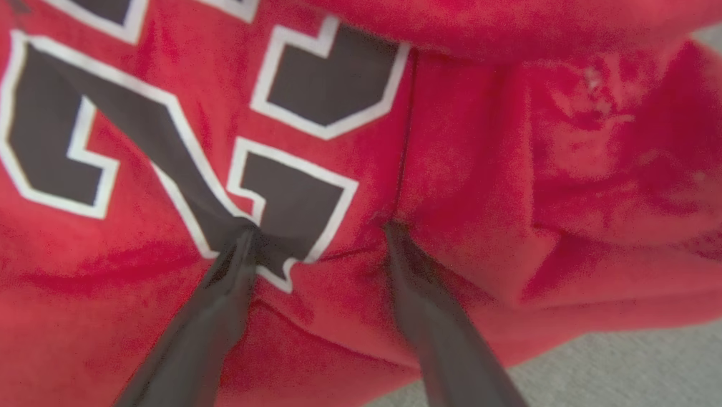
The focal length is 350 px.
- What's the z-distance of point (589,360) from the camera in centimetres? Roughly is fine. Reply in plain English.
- 12 cm or so.
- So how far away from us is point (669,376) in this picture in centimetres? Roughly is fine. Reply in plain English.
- The depth is 13 cm.
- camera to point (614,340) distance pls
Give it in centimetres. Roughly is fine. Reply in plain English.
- Roughly 12 cm from the viewpoint.
